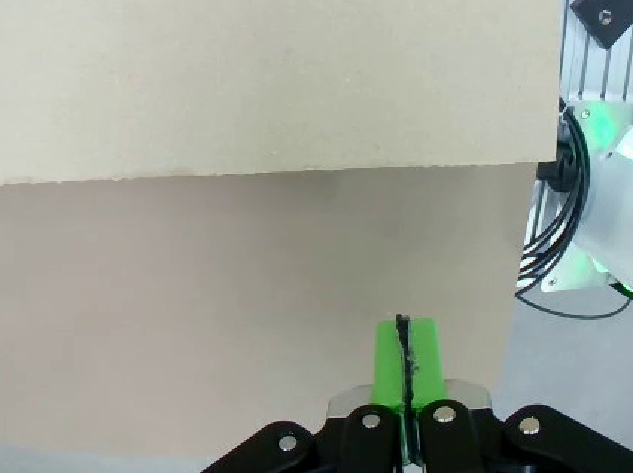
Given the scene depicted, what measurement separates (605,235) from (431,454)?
0.498m

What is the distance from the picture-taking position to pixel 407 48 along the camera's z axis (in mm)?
218

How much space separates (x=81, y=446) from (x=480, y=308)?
0.426 m

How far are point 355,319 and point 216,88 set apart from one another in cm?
27.0

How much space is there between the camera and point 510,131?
0.761ft

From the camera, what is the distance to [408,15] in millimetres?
214

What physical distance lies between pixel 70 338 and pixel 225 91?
0.317 meters

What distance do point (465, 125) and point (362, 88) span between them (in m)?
0.049

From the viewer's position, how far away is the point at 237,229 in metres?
0.393

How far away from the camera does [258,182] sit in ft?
1.233

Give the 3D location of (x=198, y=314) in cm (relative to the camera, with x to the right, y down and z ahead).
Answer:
(-9.6, 6.4, 42.9)

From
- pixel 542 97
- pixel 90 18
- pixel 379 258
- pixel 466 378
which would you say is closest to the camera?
pixel 90 18

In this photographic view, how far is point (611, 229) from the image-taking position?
495 millimetres

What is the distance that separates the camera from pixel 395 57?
21.9 centimetres

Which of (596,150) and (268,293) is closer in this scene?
(268,293)

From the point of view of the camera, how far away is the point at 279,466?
3.96 inches

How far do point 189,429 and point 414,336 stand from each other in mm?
423

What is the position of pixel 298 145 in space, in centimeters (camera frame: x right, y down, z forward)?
(-0.8, -3.9, 22.7)

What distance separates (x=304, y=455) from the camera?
103 mm

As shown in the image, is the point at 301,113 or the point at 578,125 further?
the point at 578,125

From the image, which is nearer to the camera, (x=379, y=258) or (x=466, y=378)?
(x=379, y=258)

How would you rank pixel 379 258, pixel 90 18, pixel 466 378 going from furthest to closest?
pixel 466 378
pixel 379 258
pixel 90 18

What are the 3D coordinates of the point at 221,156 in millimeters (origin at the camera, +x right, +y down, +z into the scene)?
(-41, -33, 226)
